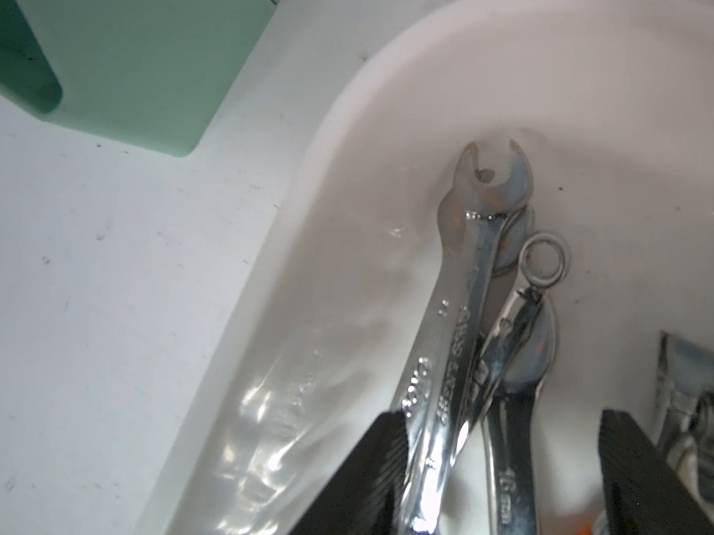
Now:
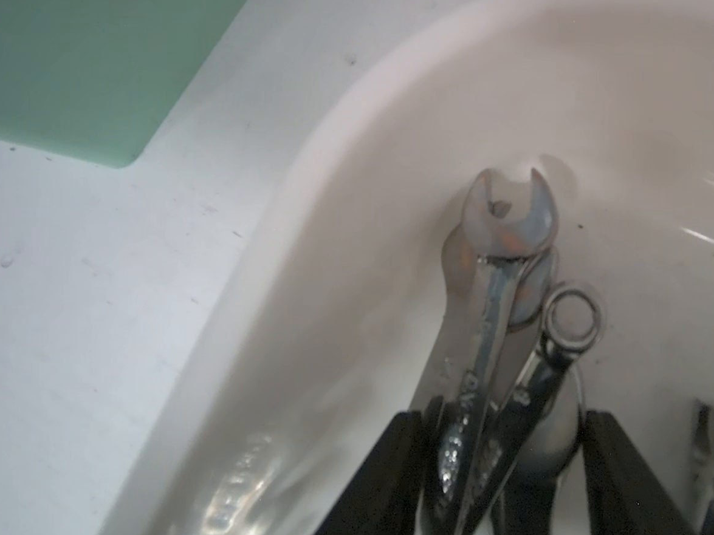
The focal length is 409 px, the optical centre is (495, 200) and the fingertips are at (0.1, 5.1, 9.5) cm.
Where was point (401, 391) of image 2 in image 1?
[409, 328]
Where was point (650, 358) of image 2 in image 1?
[622, 297]
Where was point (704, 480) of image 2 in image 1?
[664, 392]
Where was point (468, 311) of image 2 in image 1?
[460, 260]
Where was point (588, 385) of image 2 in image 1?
[564, 318]
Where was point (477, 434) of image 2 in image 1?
[469, 357]
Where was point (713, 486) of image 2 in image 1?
[670, 396]
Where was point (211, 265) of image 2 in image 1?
[257, 232]
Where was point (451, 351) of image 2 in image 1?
[447, 294]
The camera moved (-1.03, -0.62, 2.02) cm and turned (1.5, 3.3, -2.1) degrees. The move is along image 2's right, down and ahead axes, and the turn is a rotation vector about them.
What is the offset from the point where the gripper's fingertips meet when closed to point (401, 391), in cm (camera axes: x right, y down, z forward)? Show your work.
In image 1: (409, 328)
Lens distortion: small
Corrected for the turn = (409, 328) rotated by (-1.5, -3.3, 2.1) degrees = (378, 338)
Shift in y = 338 - 391 = -53 px
Pixels from centre = 338 - 200 = 138 px
Depth = (focal length × move down - pixels from centre × move ahead) / shift = (409 × (-0.62) - 138 × 2.02) / (-53) = (-253.58 - 278.76) / (-53) = -532.34 / (-53) = 10.0 cm
Right of the camera ≈ -2.3 cm
Down from the camera ≈ 4.4 cm
Offset = (right, down, depth) - fingertips = (-2.3, 4.4, 10.0) - (0.1, 5.1, 9.5) = (-2.4, -0.7, 0.5) cm
Between the fingers? maybe
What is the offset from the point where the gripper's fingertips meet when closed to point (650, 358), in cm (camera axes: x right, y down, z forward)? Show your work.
In image 1: (622, 297)
Lens distortion: small
Corrected for the turn = (622, 297) rotated by (-1.5, -3.3, 2.1) degrees = (594, 311)
Shift in x = 594 - 650 = -56 px
Pixels from centre = 594 - 495 = 99 px
Depth = (focal length × move right - pixels from centre × move ahead) / shift = (409 × (-1.03) - 99 × 2.02) / (-56) = (-421.27 - 199.98) / (-56) = -621.25 / (-56) = 11.1 cm
Right of the camera ≈ 4.2 cm
Down from the camera ≈ 4.0 cm
Offset = (right, down, depth) - fingertips = (4.2, 4.0, 11.1) - (0.1, 5.1, 9.5) = (4.1, -1.1, 1.6) cm
Between the fingers? no
